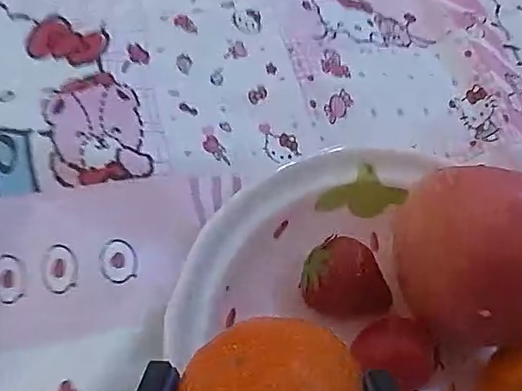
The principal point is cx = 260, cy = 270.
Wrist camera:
quick one: x, y, z of the big red apple from the camera in centimetres? axes x right, y down, z forward.
[7.6, 0.3, 16.9]
